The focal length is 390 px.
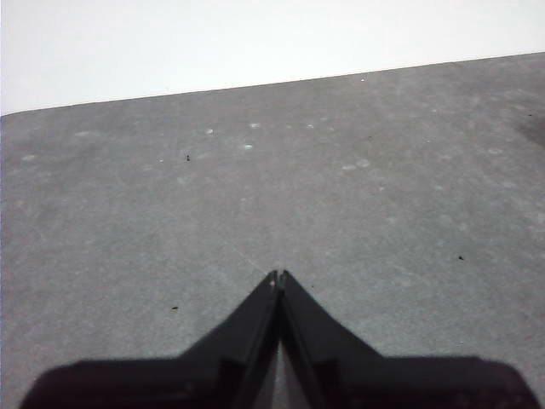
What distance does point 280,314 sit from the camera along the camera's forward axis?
11.3 centimetres

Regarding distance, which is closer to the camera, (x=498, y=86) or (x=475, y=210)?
(x=475, y=210)

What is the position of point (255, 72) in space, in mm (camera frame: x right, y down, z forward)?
(-45, -248, 721)

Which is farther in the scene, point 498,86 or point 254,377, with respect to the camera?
point 498,86

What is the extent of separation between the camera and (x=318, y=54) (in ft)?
2.382

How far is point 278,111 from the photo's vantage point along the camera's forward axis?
0.611 metres

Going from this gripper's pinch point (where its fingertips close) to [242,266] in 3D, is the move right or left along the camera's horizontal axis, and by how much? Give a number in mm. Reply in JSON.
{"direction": "left", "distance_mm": 29}

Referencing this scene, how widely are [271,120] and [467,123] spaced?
271mm

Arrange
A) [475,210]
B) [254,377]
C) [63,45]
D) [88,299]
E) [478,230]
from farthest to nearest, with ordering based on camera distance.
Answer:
[63,45] > [475,210] > [478,230] > [88,299] > [254,377]

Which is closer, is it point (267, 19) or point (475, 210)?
point (475, 210)

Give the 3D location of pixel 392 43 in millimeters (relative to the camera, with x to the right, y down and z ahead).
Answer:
(216, -310, 743)

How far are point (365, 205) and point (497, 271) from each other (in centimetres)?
12.5

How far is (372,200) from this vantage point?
14.92 inches

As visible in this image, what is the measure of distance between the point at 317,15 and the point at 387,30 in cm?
14.2

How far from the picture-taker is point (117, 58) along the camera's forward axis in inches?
26.10

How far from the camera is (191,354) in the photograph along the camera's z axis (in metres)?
0.082

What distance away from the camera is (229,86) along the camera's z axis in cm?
72.6

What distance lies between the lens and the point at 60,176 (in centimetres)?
46.1

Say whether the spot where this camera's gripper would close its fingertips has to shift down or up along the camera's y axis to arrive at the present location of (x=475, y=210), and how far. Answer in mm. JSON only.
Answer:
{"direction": "up", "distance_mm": 23}

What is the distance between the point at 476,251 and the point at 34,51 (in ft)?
2.315

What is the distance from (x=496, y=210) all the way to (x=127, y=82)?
2.016ft

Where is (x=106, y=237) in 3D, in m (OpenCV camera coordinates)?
(-0.158, 0.029, 0.354)

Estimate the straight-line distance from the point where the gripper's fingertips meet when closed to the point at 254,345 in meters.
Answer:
0.049

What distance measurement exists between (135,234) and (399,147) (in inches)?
12.48

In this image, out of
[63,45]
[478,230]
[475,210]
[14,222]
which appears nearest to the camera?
[478,230]

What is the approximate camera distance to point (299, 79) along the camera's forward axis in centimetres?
74.6

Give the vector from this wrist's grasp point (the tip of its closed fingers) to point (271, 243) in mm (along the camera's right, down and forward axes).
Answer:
(-7, 6, 200)
